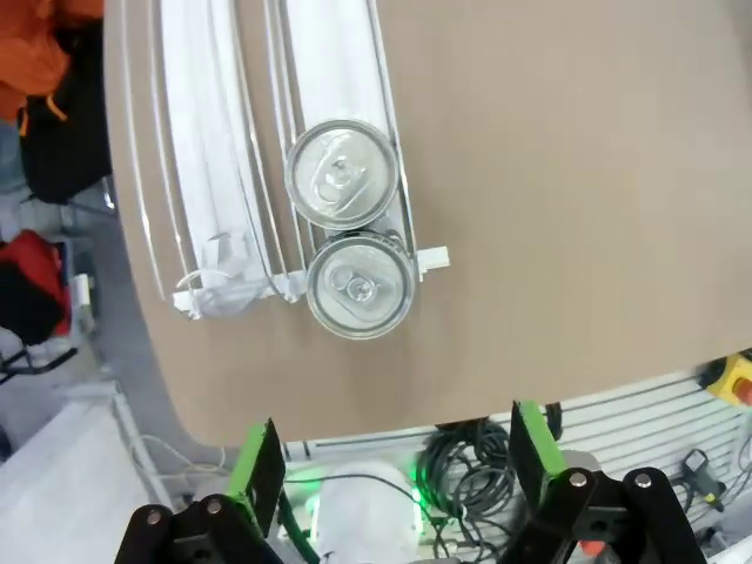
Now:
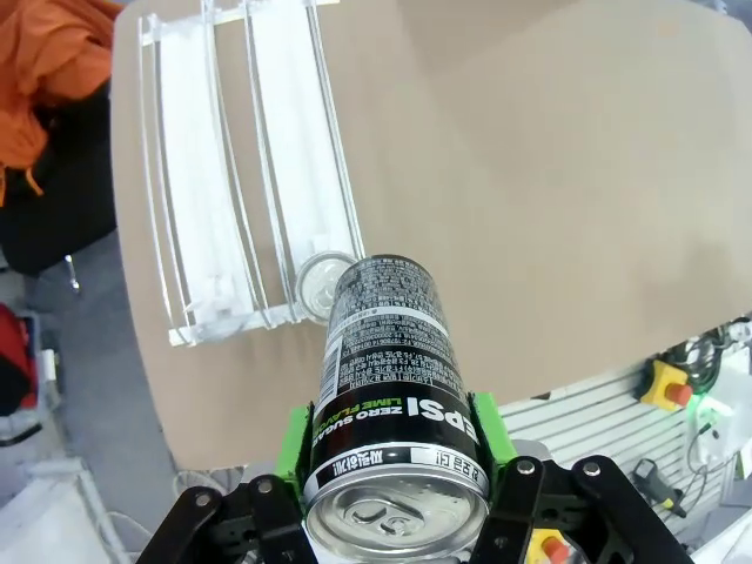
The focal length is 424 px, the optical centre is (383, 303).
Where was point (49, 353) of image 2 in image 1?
[83, 277]
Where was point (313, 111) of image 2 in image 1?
[351, 20]
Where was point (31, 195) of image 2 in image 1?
[53, 122]
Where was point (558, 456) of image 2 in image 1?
[611, 439]
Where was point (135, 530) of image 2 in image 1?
[168, 453]
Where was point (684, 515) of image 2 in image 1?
[722, 509]
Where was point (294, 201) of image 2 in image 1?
hidden
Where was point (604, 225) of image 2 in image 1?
[708, 196]
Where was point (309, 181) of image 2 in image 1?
[344, 112]
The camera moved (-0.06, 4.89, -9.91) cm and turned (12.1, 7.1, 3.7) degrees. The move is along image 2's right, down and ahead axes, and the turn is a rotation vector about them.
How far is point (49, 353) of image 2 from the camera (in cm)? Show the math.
In image 1: (83, 277)
Lens distortion: too large to triangulate
Estimated depth ≈ 113.9 cm
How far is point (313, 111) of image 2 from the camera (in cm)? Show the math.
In image 1: (351, 20)
Lens distortion: too large to triangulate
Estimated depth ≈ 43.0 cm
